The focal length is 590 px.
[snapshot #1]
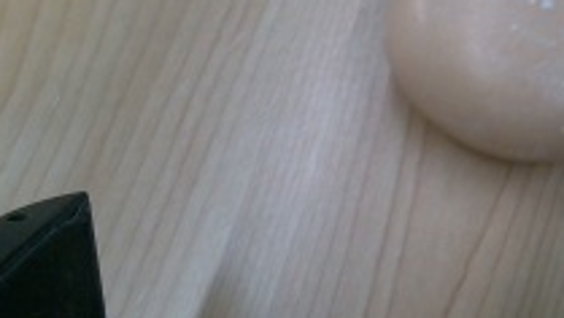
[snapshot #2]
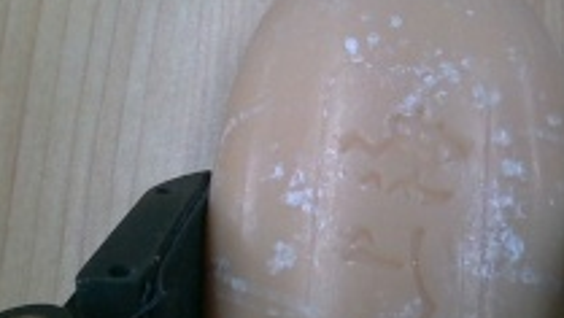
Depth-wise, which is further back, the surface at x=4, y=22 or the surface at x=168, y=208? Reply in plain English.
It's the surface at x=4, y=22.
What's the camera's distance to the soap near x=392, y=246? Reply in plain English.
The soap near x=392, y=246 sits about 0.072 metres away.
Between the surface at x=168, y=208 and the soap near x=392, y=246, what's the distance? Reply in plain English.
approx 0.033 metres
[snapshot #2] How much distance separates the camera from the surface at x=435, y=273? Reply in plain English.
I'd say 0.071 metres.
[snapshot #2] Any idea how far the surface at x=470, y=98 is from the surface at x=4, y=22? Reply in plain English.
They're about 0.097 metres apart.
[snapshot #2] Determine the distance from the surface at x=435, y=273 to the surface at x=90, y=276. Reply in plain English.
Roughly 0.041 metres.
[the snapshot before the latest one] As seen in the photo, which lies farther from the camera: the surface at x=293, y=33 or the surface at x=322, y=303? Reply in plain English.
The surface at x=293, y=33, I'd say.
